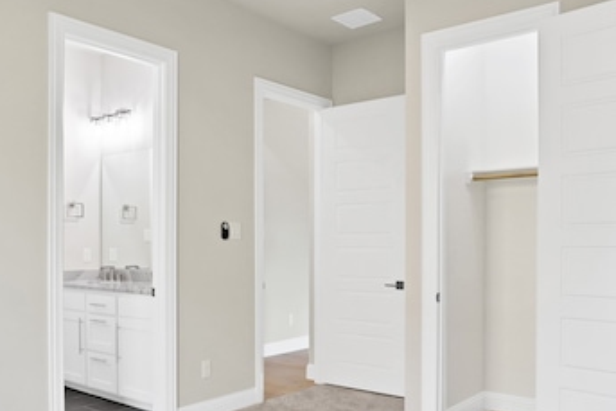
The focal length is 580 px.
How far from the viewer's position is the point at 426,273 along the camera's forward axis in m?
3.55

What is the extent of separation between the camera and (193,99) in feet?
13.2

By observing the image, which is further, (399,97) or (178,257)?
(399,97)

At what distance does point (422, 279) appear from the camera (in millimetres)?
3561

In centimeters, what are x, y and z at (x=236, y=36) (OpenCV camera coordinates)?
(-54, -124, 442)

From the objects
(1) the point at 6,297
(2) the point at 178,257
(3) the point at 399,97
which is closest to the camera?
(1) the point at 6,297

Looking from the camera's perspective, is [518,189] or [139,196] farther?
[139,196]

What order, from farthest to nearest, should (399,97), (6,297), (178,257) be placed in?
(399,97), (178,257), (6,297)

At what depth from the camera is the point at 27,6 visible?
3.12 metres

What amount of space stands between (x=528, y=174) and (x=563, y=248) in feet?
3.88

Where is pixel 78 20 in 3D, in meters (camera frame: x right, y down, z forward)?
(-1.32, -1.05, 3.35)

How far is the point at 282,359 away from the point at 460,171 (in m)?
3.13

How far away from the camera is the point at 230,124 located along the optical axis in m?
4.30

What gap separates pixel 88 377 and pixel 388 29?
3.78 m

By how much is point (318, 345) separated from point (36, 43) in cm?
322

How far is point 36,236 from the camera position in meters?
3.05

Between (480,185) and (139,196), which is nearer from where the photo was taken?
(480,185)

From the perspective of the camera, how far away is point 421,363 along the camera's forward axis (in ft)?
11.6

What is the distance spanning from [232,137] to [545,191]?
2185 millimetres

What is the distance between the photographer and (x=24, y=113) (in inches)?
120

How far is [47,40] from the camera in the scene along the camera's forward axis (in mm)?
3191

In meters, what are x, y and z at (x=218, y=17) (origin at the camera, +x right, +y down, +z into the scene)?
(-0.66, -1.34, 4.28)

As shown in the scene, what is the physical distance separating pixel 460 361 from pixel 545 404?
943 mm
